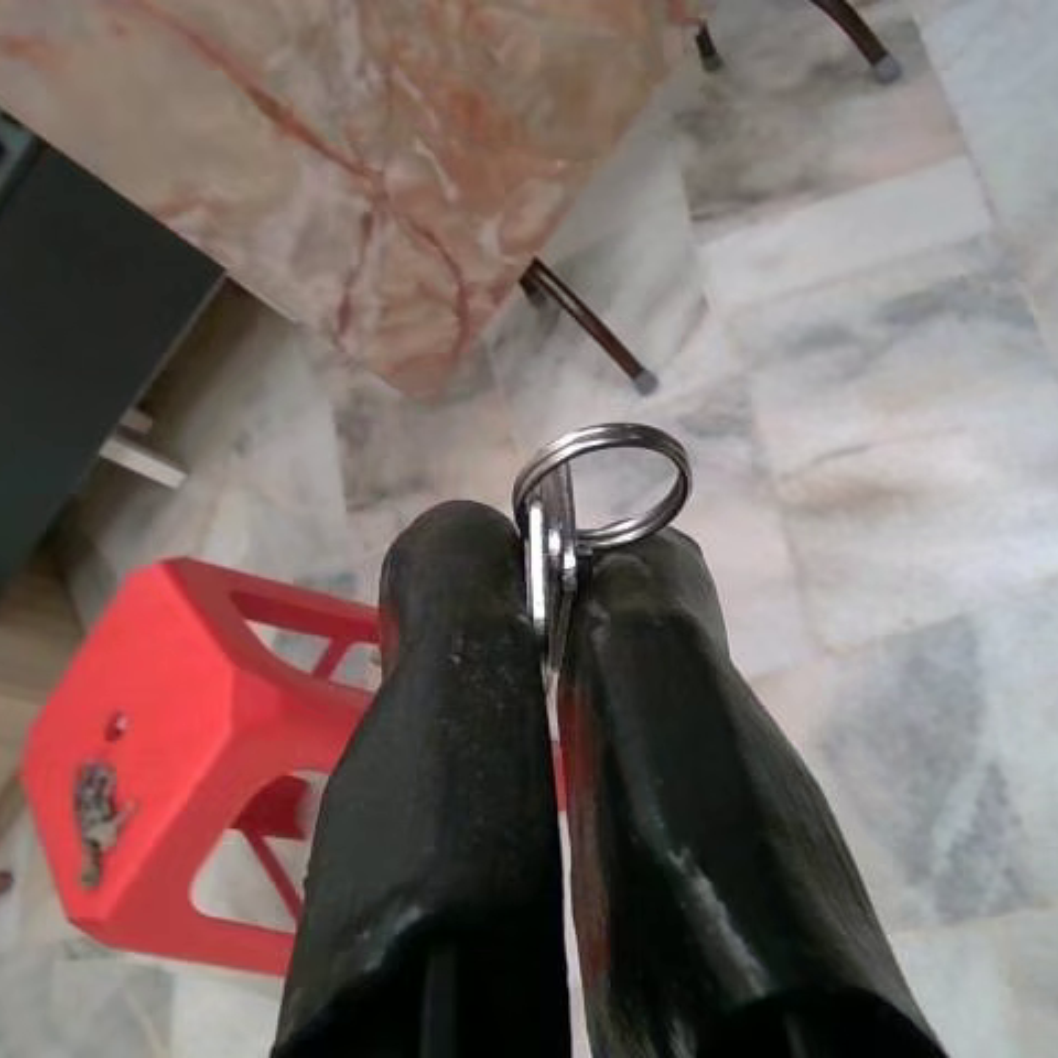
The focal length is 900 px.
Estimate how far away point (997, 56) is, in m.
1.032
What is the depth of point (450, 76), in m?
0.874
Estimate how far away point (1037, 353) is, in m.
0.889
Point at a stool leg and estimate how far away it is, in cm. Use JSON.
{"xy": [882, 65], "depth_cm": 109.8}
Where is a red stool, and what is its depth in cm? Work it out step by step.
Pixel: (173, 704)
Edge pixels: (127, 948), (244, 573)
Size in the image = sqrt((244 - 127)^2 + (948 - 573)^2) = 393 px
Real size ≈ 37.3 cm
Depth = focal length * real size / size in the image = 900 * 37.3 / 393 = 85.4 cm
